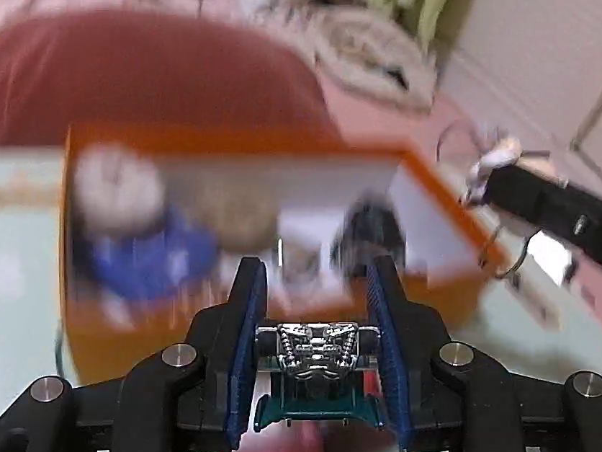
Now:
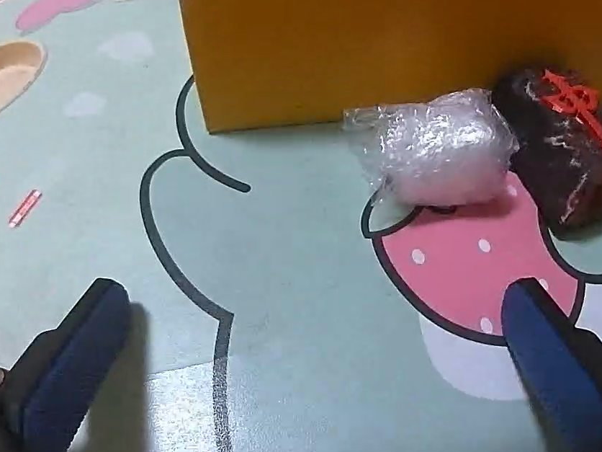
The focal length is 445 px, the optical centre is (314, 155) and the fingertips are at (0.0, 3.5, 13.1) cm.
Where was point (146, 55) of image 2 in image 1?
[20, 290]
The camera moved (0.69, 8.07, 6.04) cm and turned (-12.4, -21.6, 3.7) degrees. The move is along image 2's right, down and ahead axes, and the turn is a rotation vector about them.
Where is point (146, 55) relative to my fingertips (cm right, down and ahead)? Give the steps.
Match in image 1: (20, 290)
Lens distortion: too large to triangulate
Depth: about 19.8 cm
Right of the camera: about -8.0 cm
Down from the camera: about -4.8 cm
From the fingertips = (right, down, depth) - fingertips = (-8.0, -4.8, 19.8) - (0.0, 3.5, 13.1) = (-8.0, -8.3, 6.7) cm
Between the fingers? no
